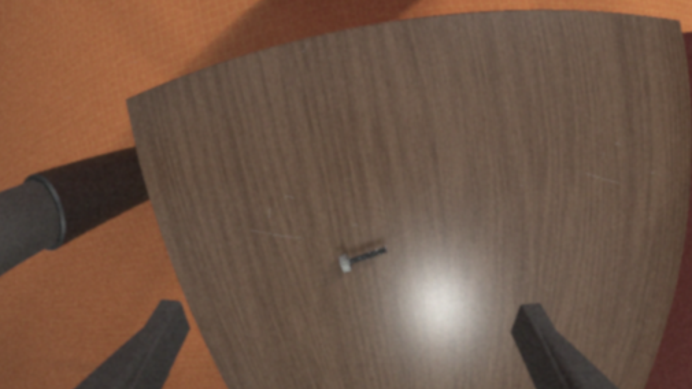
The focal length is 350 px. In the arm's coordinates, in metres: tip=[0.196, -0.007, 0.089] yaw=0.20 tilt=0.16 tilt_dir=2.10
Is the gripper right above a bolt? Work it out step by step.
Bolt: pixel (361, 258)
Going straight down, the gripper lands at: (363, 188)
Gap right in the picture ≈ -0.001 m
Gap up in the picture ≈ -0.055 m
Picture right, in the arm's axes = (cos(yaw), sin(yaw)) = (cos(0.20), sin(0.20)) = (0.980, 0.199)
Picture up, in the arm's axes = (-sin(yaw), cos(yaw)) = (-0.199, 0.980)
Move = gap right × picture right + gap up × picture up = -0.001 × (0.980, 0.199) + (-0.055) × (-0.199, 0.980) = (0.010, -0.054) m
Target = tip + move = (0.196, -0.007) + (0.010, -0.054) = (0.206, -0.061) m
Distance to move = √(0.010² + (-0.054)²) = 0.055 m
Lined up (within 0.02 m)? 0.055 ≥ 0.02, so no
